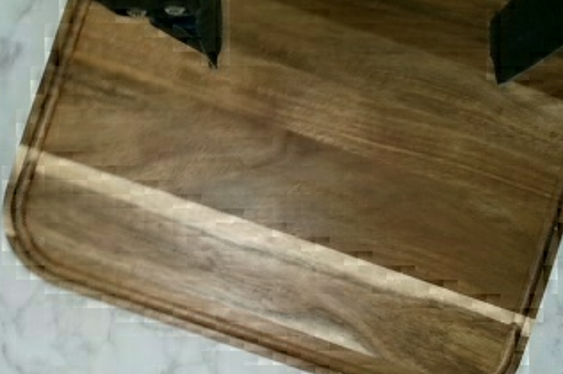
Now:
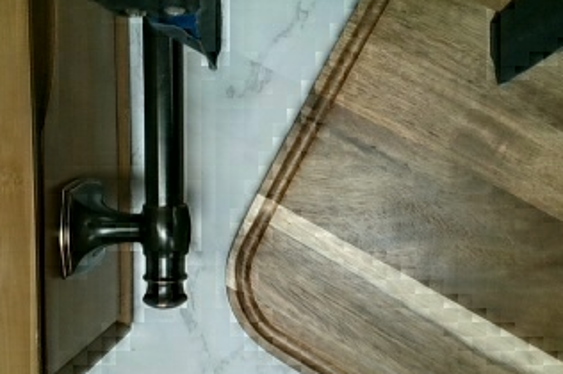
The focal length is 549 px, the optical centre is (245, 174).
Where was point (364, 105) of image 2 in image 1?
[99, 56]
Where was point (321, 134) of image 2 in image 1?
[68, 86]
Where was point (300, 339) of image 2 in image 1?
[82, 267]
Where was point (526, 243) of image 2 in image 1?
[247, 146]
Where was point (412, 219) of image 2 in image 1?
[157, 144]
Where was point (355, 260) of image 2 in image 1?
[116, 187]
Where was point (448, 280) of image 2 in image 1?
[194, 188]
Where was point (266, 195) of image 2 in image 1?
[28, 144]
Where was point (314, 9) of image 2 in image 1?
out of view
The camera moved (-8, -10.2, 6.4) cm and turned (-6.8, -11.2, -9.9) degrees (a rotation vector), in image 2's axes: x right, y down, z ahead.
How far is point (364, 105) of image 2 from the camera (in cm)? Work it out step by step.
In image 1: (99, 56)
Lens distortion: small
Without the rotation = (99, 56) rotated by (6.8, 11.2, 9.9) degrees = (234, -24)
Shift in x = 234 − 364 = -130 px
Pixels from centre = 234 − 245 = -11 px
Depth = (focal length × move right − pixels from centre × move ahead) ÷ shift = (549 × (-8) − (-11) × 6.4) ÷ (-130) = (-4392 − (-70.4)) ÷ (-130) = -4321.6 ÷ (-130) = 33.2 cm
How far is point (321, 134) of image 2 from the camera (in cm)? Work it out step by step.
In image 1: (68, 86)
Lens distortion: small
Without the rotation = (68, 86) rotated by (6.8, 11.2, 9.9) degrees = (200, 3)
Shift in y = 3 − 134 = -131 px
Pixels from centre = 3 − 174 = -171 px
Depth = (focal length × move down − pixels from centre × move ahead) ÷ shift = (549 × (-10.2) − (-171) × 6.4) ÷ (-131) = (-5599.8 − (-1094.4)) ÷ (-131) = -4505.4 ÷ (-131) = 34.4 cm
